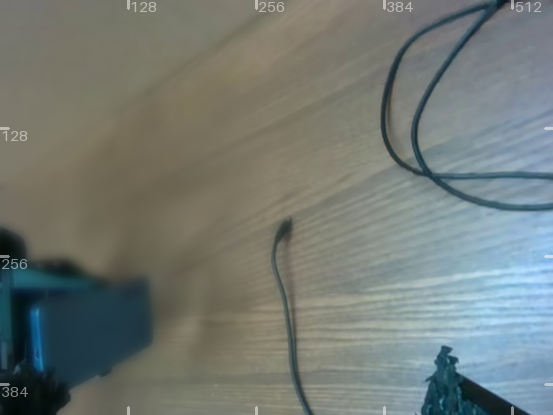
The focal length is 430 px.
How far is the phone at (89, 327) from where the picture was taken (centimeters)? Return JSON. {"result_cm": 36.1}
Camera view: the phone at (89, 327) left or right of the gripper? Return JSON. {"result": "left"}
